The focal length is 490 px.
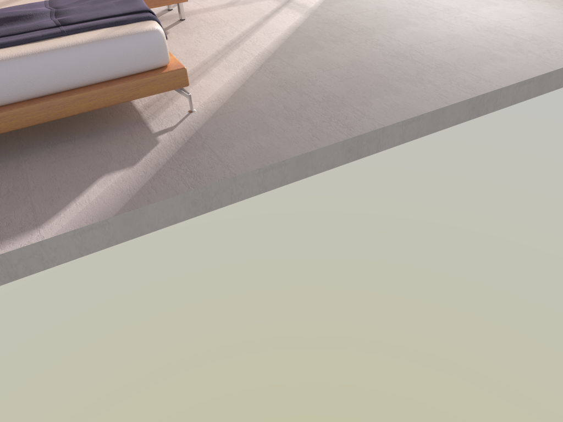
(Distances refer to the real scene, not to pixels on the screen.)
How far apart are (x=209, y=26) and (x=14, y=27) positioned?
205 centimetres

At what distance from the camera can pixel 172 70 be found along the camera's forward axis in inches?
120

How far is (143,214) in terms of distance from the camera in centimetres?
249

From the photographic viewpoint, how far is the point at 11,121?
2.76 metres

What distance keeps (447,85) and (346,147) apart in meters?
1.02

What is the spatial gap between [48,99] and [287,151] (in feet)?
4.61

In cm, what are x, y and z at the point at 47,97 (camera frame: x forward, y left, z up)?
(282, 136, 66)

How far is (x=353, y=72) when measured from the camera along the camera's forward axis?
365 centimetres

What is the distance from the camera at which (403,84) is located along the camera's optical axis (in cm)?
344

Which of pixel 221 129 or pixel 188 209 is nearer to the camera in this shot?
pixel 188 209

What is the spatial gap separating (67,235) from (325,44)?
2.72m

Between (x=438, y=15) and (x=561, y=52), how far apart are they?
1.24m

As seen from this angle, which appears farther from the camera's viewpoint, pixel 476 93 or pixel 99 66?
pixel 476 93

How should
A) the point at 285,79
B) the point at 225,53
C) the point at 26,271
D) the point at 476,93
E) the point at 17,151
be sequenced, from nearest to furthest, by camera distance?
the point at 26,271, the point at 17,151, the point at 476,93, the point at 285,79, the point at 225,53

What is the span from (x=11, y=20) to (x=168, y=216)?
1637 mm

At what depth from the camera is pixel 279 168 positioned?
109 inches

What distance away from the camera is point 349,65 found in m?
3.75

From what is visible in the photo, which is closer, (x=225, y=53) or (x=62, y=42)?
(x=62, y=42)

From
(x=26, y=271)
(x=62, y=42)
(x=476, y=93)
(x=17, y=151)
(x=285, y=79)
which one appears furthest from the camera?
(x=285, y=79)

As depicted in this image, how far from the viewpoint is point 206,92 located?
349 cm

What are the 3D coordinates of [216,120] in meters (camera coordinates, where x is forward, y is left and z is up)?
(3.16, 0.42, 0.59)

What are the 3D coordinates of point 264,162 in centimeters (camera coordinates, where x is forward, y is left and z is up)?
(274, 10, 27)

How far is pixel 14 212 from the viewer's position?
2.48 meters
